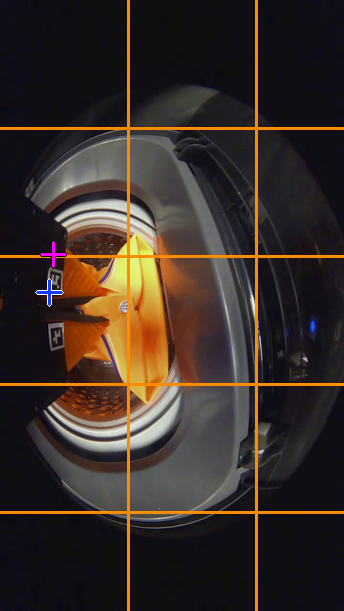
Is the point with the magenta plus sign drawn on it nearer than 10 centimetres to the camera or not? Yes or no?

Yes.

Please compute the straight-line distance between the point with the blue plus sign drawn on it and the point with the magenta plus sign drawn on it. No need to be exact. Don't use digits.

Two centimetres.

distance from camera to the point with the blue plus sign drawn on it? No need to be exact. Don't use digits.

Five centimetres.

